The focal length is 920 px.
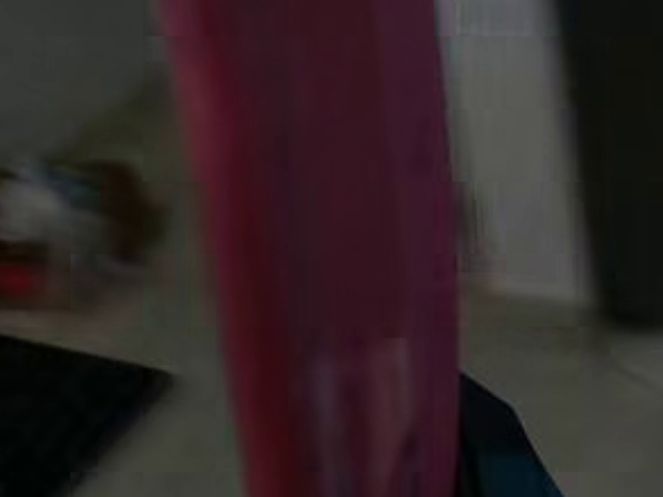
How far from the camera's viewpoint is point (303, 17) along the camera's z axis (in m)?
0.069

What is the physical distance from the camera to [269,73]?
0.211 ft

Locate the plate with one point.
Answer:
(300, 266)

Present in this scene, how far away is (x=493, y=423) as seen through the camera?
86 mm

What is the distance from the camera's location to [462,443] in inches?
3.25
